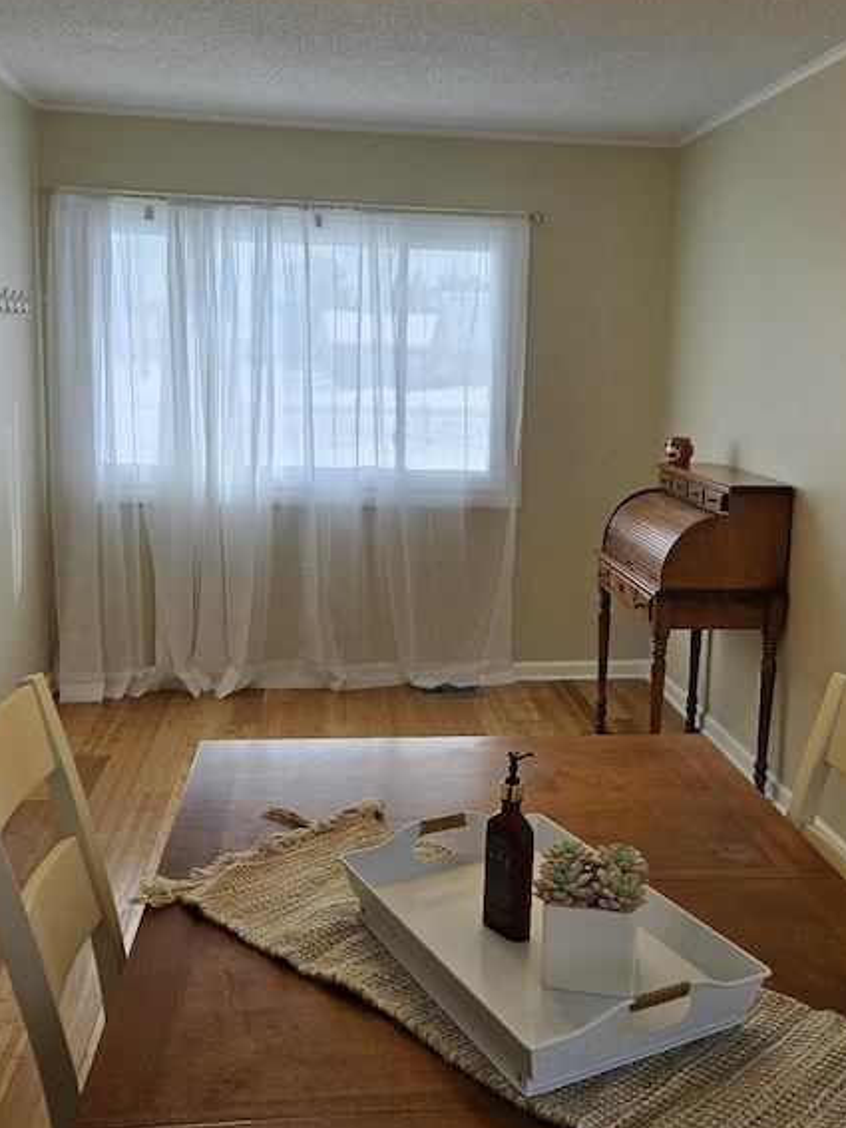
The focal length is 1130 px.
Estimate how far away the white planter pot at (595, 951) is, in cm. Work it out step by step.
Edges: (541, 951), (635, 951)
Physical span ≈ 10.5 cm
Span in pixels = 635 - 541 = 94 px
Distance from the camera = focal length * physical span / span in pixels = 1130 * 10.5 / 94 = 126.2 cm
